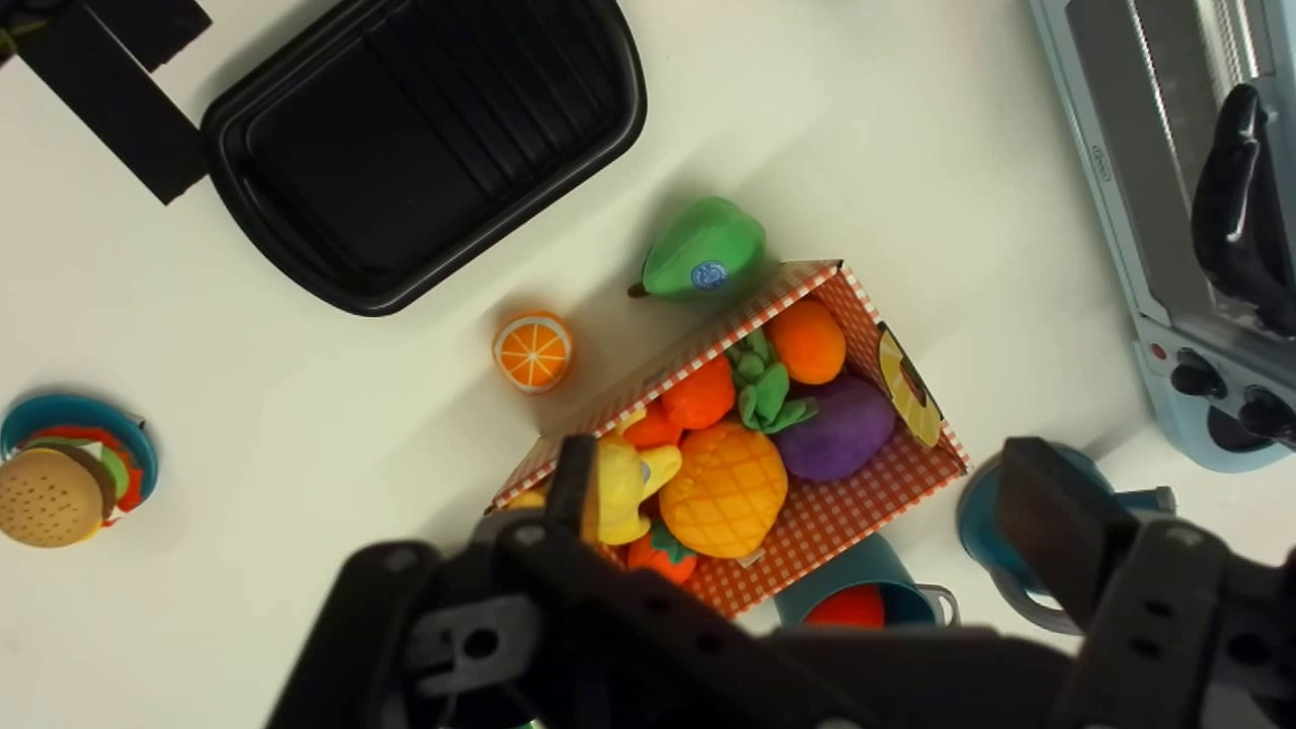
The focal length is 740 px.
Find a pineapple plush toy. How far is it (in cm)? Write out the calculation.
Location: (723, 490)
Endpoints: (694, 552), (754, 432)
Span in pixels = sqrt((754 - 694)**2 + (552 - 432)**2) = 134 px
Physical span ~ 9.3 cm
Distance = focal length * physical span / span in pixels = 740 * 9.3 / 134 = 51.4 cm
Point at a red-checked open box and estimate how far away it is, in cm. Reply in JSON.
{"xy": [839, 514], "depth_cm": 51.3}
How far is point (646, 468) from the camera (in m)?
0.50
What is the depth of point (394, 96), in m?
0.44
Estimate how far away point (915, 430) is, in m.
0.43
